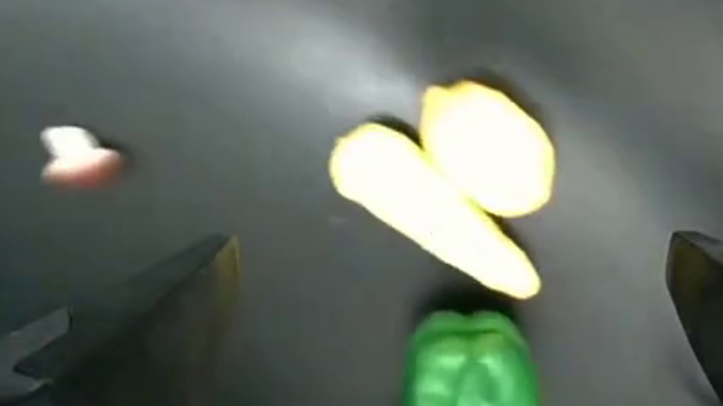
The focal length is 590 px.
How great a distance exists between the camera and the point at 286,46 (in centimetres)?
31.5

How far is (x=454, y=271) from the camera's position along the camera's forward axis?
33.6cm

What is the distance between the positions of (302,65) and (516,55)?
11.3 centimetres

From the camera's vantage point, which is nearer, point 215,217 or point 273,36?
point 273,36

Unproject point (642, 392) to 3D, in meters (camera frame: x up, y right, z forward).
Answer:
(-0.111, 0.164, 0.336)

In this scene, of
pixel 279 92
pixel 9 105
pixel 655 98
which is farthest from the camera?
pixel 9 105

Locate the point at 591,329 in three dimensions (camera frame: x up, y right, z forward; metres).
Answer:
(-0.072, 0.132, 0.330)

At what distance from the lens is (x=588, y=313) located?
328mm

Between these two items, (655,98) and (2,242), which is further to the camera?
(2,242)

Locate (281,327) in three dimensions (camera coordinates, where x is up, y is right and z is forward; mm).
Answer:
(-76, -48, 372)

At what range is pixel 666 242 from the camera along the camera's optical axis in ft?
1.002

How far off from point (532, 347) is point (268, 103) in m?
0.206

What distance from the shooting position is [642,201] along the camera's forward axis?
301mm

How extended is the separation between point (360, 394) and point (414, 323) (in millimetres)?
62

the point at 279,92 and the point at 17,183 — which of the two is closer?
the point at 279,92

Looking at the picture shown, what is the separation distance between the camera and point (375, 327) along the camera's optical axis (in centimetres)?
35.9

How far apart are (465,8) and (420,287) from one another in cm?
15.9

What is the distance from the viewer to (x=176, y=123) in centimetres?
34.3

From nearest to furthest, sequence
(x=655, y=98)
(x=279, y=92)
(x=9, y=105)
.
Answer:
(x=655, y=98), (x=279, y=92), (x=9, y=105)

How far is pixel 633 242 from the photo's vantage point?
30.9cm

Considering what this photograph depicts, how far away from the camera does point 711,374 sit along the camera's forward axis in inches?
3.64

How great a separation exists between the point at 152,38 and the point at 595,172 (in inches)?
9.90

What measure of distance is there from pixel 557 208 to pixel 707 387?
0.139 m
